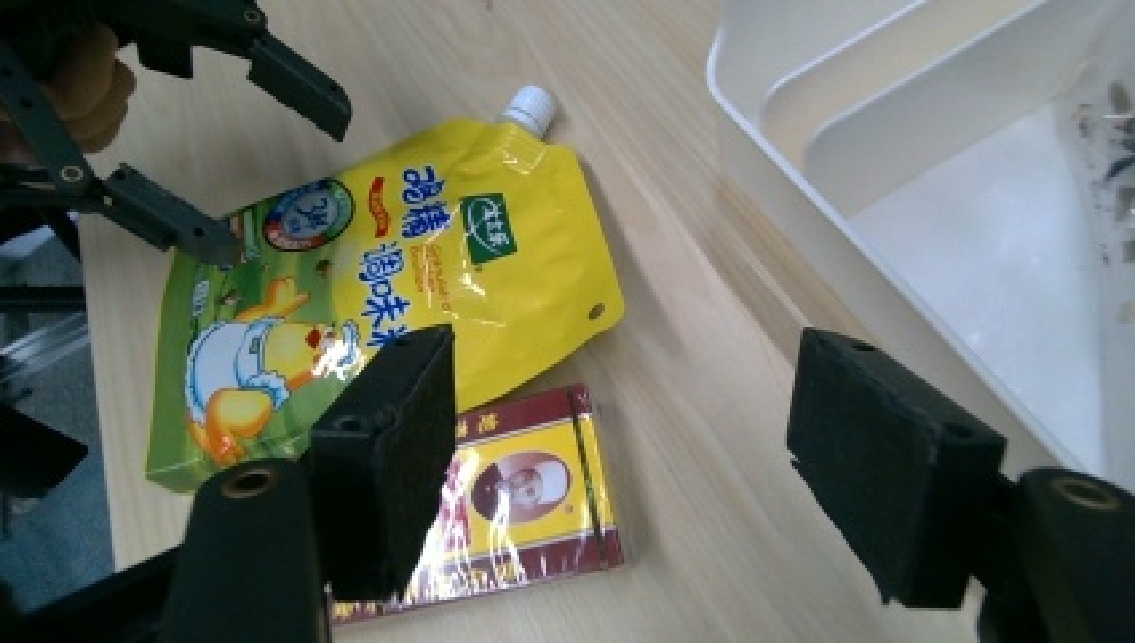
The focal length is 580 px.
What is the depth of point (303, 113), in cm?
23.4
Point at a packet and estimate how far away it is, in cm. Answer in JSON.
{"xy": [448, 234], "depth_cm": 24.0}
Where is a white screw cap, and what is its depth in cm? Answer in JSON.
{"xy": [531, 111], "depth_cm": 26.0}
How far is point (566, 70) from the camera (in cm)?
29.2
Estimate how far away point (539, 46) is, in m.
0.304
